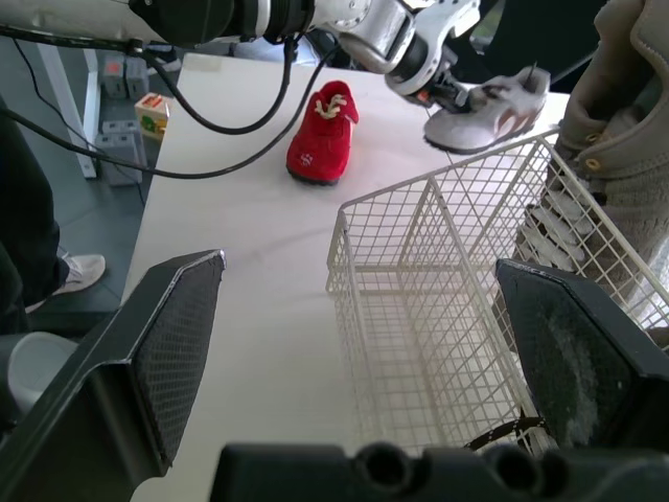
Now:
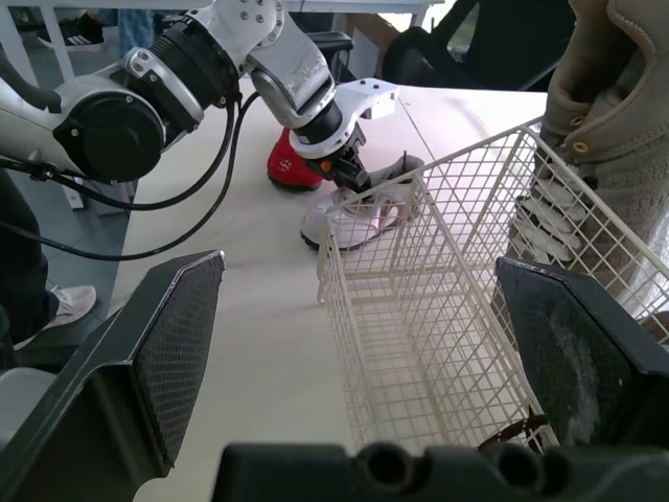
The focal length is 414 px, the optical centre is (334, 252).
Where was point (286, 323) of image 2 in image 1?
[295, 310]
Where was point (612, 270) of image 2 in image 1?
[612, 285]
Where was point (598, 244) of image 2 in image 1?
[602, 258]
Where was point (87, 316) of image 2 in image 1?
[95, 284]
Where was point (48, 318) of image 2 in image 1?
[58, 284]
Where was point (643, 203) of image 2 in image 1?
[648, 223]
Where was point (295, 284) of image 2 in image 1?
[305, 273]
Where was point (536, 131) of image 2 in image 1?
[551, 142]
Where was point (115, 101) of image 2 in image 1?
moved
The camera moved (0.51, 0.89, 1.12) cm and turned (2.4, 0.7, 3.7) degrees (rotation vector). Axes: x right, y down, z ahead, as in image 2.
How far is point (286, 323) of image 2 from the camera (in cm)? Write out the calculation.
In image 1: (295, 310)
Lens distortion: small
Corrected for the turn = (295, 310) rotated by (-2.4, -0.7, -3.7) degrees = (294, 330)
Shift in x = 294 - 286 = 8 px, too small to triangulate
Depth ~ 36.2 cm
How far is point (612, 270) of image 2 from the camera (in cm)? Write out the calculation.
In image 1: (612, 285)
Lens distortion: small
Corrected for the turn = (612, 285) rotated by (-2.4, -0.7, -3.7) degrees = (608, 284)
Shift in y = 284 - 270 = 14 px
Pixels from centre = 284 - 252 = 32 px
Depth = (focal length * move down - pixels from centre * move ahead) / shift = (414 * 0.89 - 32 * 1.12) / 14 = (368.46 - 35.84) / 14 = 332.62 / 14 = 23.8 cm
